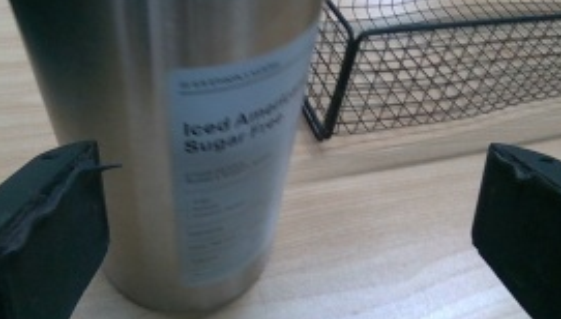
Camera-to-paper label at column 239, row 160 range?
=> 0.133 m
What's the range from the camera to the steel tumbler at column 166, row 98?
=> 0.109 m
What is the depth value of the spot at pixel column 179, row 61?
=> 0.101 m
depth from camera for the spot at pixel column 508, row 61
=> 0.375 m
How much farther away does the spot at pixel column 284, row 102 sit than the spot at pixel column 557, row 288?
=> 0.054 m
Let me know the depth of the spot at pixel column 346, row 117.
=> 0.304 m
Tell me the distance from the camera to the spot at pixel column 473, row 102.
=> 0.331 m
